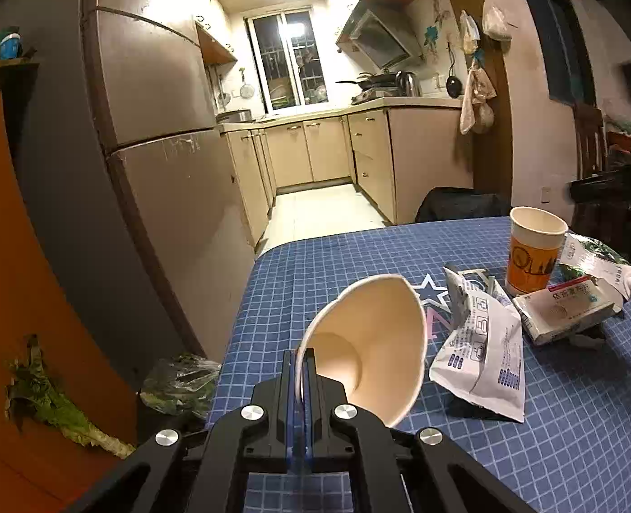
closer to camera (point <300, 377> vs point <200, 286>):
Point <300, 377>.
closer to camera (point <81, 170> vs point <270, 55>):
Point <81, 170>.
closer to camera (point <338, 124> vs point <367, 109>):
Point <367, 109>.
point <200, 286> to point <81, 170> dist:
41cm.
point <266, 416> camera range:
7cm.
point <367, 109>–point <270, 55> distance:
203cm.
